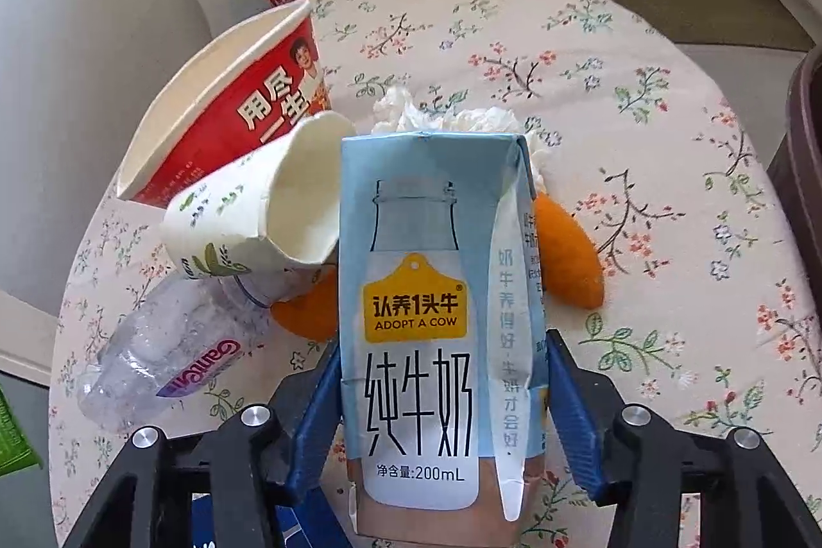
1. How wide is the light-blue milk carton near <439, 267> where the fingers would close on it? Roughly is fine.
approximately 2 inches
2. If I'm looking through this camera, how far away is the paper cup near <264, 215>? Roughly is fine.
approximately 4 inches
